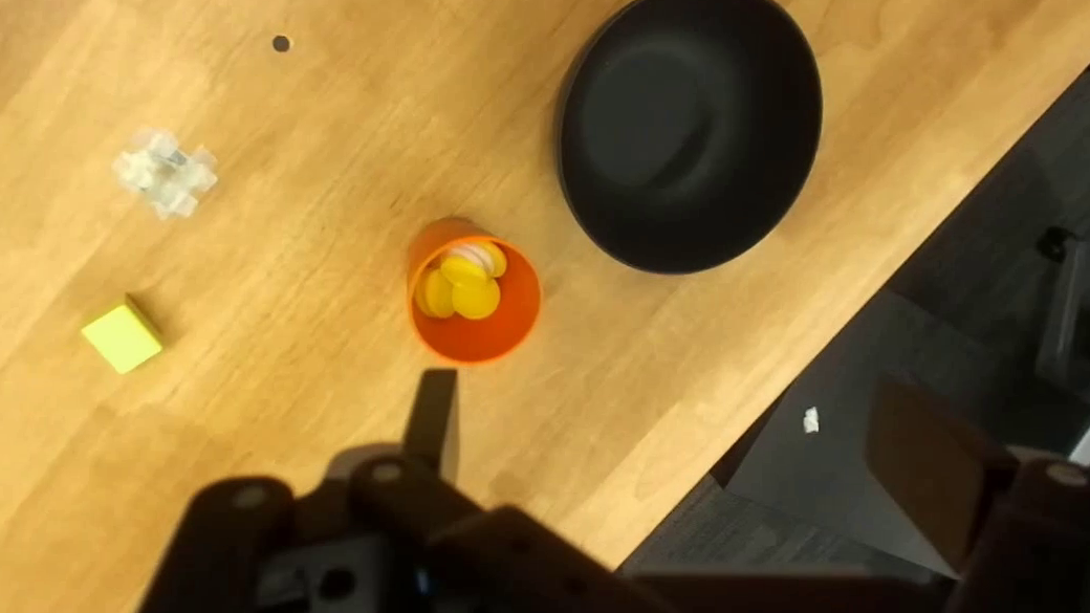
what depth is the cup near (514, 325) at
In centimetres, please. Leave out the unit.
45.6
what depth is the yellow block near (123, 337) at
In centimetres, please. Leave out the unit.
44.3
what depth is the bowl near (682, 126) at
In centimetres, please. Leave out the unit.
51.2
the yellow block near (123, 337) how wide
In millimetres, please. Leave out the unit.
34
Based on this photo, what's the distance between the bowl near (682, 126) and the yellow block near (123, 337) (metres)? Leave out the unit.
0.371
